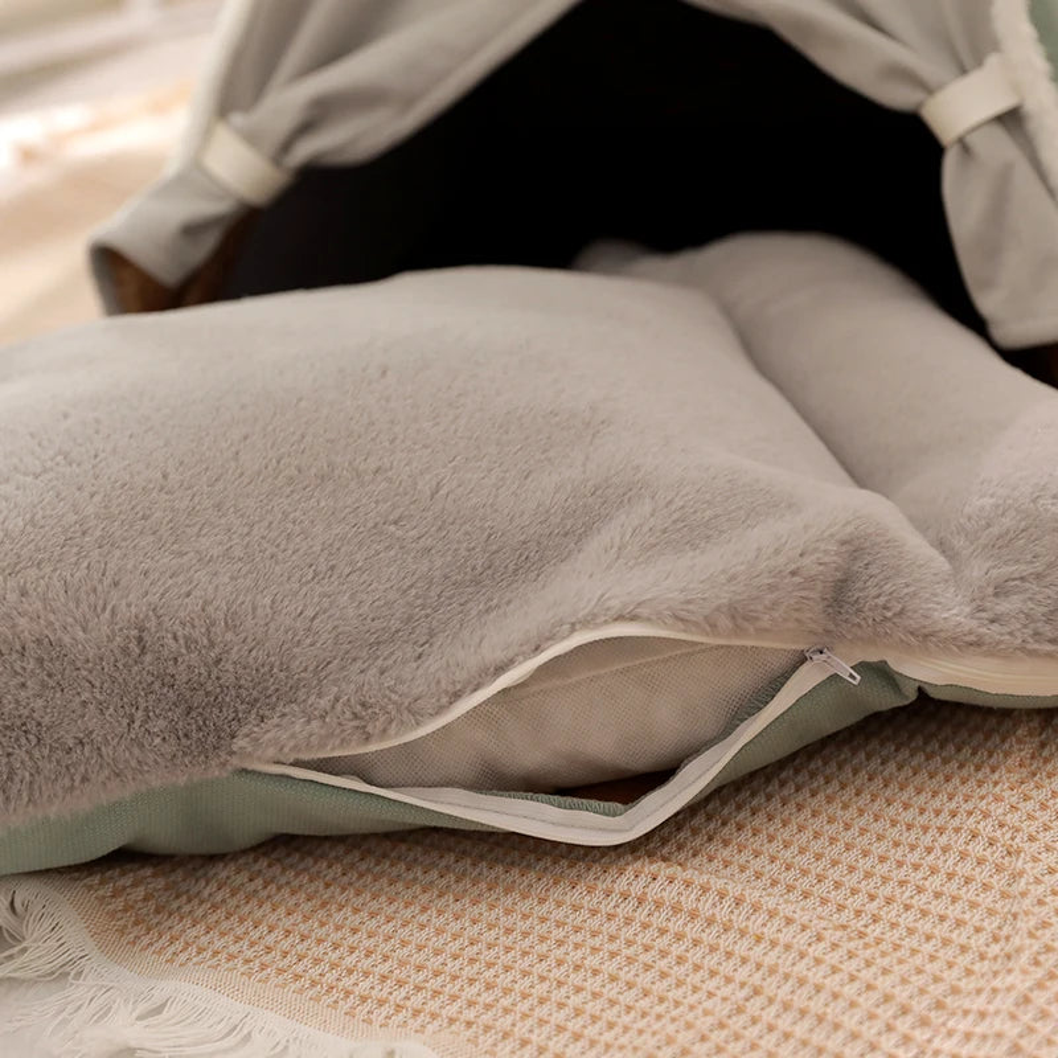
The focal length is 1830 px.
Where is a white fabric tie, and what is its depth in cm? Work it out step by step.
Position in the image: (971, 101)
Endpoints: (930, 127), (1009, 76)
Span in the image = √((1009 - 930)² + (127 - 76)²) = 94 px
Real span ≈ 5.5 cm
Distance = focal length · real span / span in the image = 1830 · 5.5 / 94 = 107.1 cm
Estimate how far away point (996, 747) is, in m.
0.877
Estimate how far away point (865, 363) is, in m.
1.046
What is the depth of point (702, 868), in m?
0.849
